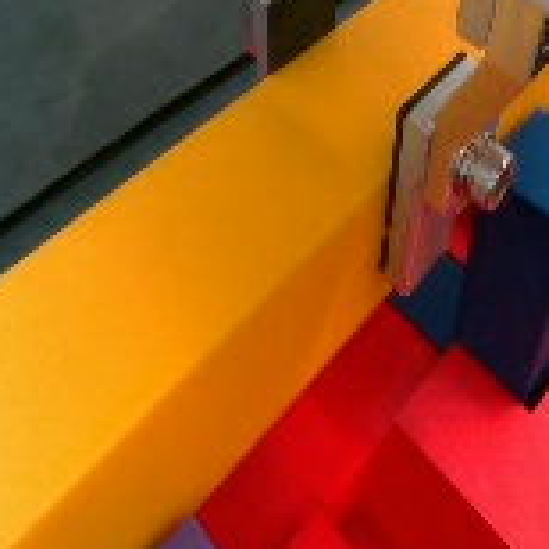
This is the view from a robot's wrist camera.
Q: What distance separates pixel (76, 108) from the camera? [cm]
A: 33.3
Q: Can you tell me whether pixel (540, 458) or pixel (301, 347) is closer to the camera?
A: pixel (301, 347)
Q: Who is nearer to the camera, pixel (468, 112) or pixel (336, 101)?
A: pixel (468, 112)
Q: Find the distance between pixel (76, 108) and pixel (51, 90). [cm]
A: 1.5
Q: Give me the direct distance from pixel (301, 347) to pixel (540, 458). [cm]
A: 9.7
